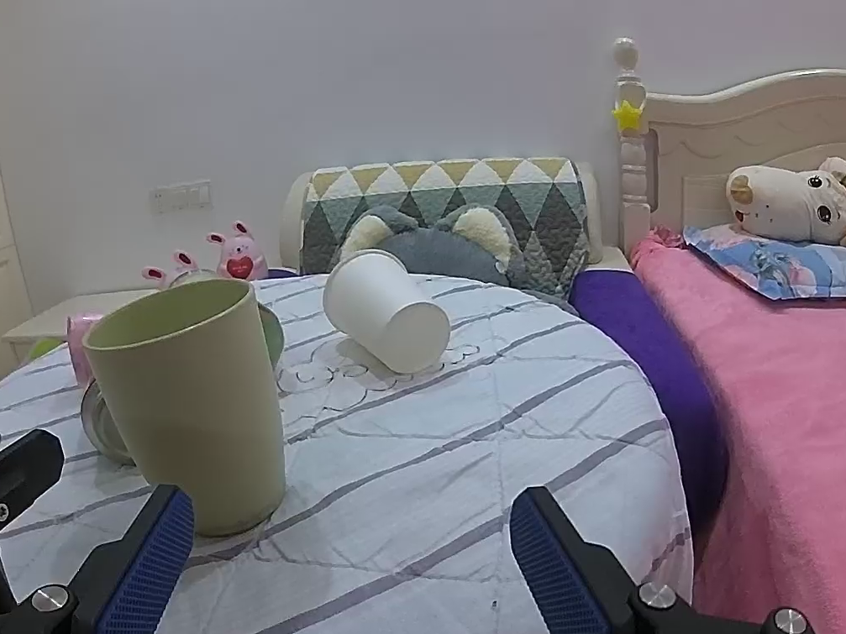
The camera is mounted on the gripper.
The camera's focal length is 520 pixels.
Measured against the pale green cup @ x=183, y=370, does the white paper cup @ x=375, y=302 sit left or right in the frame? Right
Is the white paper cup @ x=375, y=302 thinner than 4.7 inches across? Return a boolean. True
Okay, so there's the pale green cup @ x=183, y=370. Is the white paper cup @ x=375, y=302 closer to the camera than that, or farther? Farther
